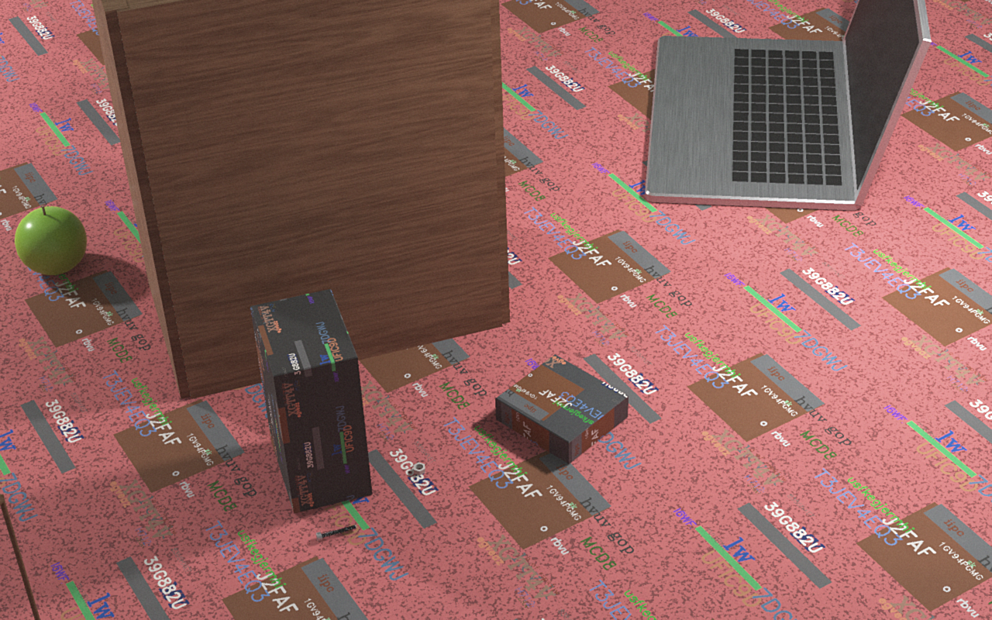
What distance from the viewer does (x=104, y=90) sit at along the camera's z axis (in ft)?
6.492

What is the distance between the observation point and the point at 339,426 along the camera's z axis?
140.3cm

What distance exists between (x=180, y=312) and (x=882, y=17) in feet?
2.644

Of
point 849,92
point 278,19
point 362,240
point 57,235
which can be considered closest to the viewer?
point 278,19

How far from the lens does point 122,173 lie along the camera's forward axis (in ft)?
6.061

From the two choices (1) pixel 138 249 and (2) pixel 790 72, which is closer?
(1) pixel 138 249

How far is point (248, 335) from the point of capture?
1540 mm

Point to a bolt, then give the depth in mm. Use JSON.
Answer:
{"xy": [330, 533], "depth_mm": 1421}

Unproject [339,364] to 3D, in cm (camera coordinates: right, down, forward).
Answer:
(-12.4, 4.3, 136.3)

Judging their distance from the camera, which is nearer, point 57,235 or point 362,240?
point 362,240

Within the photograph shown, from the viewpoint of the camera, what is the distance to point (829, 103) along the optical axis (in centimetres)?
188.6

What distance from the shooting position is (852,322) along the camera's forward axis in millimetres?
1618

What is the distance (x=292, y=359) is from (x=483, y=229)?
263 millimetres

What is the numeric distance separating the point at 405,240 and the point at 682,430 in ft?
0.967

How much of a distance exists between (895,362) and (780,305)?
0.127m

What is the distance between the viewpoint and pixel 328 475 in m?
1.432

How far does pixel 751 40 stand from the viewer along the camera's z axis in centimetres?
199.6

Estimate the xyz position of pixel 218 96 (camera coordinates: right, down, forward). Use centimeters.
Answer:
(-22.2, -17.1, 138.5)
